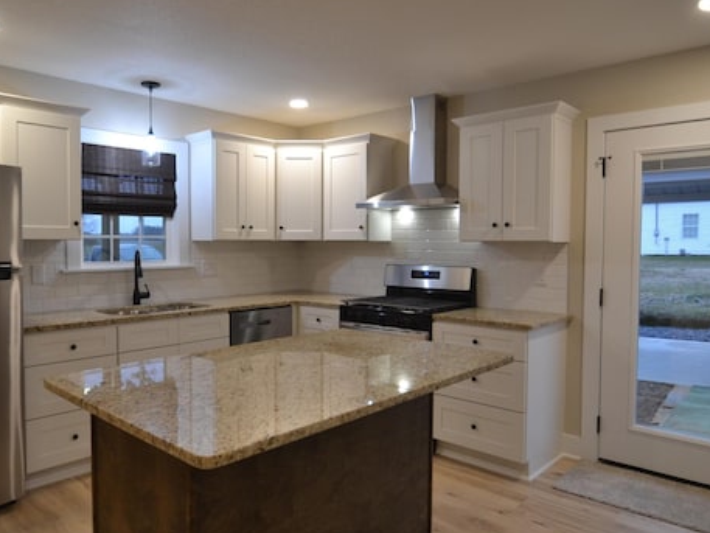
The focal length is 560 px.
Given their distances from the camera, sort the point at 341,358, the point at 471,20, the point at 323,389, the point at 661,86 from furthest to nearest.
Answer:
the point at 661,86 → the point at 471,20 → the point at 341,358 → the point at 323,389

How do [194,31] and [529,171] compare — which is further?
[529,171]

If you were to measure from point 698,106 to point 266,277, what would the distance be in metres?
3.43

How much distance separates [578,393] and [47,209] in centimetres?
353

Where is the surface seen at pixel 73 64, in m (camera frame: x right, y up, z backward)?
(-1.74, 1.25, -3.35)

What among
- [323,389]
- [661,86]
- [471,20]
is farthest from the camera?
[661,86]

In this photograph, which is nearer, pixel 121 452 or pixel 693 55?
pixel 121 452

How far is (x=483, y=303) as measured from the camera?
13.4 feet

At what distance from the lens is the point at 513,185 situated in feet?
11.9

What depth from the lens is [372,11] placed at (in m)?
2.66

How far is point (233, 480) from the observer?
1556 mm

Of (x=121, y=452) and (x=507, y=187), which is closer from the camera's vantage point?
(x=121, y=452)

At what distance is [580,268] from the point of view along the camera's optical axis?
3664 millimetres

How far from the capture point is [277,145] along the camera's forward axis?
4643 millimetres

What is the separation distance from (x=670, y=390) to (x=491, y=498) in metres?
1.27

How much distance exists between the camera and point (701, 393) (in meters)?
3.31

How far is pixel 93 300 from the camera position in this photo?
383 cm

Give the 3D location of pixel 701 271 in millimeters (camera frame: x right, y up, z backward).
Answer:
(1979, -26, -3285)

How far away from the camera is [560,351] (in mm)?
3674

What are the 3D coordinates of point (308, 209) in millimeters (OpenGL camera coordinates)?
(-396, 483, -4653)

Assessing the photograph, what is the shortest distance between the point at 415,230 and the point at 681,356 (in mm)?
1990

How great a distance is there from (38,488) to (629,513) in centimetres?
323

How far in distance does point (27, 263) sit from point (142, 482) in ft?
8.15
